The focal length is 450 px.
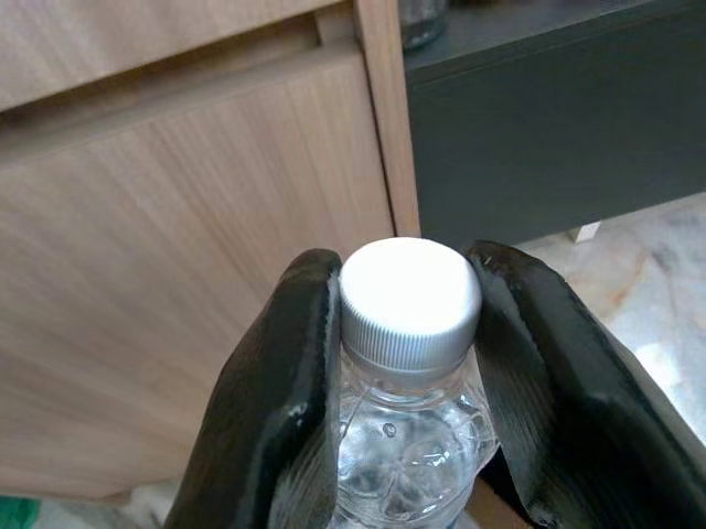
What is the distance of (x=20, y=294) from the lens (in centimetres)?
27.2

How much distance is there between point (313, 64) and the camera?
188 millimetres

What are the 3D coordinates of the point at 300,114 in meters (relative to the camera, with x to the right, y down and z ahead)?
(-0.024, -0.068, 0.207)

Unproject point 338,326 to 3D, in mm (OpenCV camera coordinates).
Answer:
(-3, 12, 82)

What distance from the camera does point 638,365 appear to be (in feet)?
0.203

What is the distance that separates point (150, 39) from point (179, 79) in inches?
0.85

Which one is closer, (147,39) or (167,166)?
(147,39)

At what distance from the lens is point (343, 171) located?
0.245 meters

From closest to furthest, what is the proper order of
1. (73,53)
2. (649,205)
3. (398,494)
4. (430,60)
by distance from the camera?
(398,494) → (73,53) → (430,60) → (649,205)

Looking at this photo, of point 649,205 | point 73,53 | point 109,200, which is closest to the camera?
point 73,53

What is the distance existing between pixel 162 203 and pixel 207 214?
0.080 ft

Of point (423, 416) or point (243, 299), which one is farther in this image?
point (243, 299)

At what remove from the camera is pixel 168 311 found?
0.328 m

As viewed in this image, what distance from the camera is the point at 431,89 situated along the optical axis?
423mm

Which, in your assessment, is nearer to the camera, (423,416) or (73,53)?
(423,416)

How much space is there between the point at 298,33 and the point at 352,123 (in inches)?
1.98

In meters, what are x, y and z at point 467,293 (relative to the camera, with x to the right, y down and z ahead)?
(0.022, 0.006, 0.084)

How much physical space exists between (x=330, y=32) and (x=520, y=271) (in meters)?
0.148

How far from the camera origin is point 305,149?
22.6cm

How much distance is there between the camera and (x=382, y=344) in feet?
0.265

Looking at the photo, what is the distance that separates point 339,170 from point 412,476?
16.8 cm

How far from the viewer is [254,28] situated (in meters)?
0.175

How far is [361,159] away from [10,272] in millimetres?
210
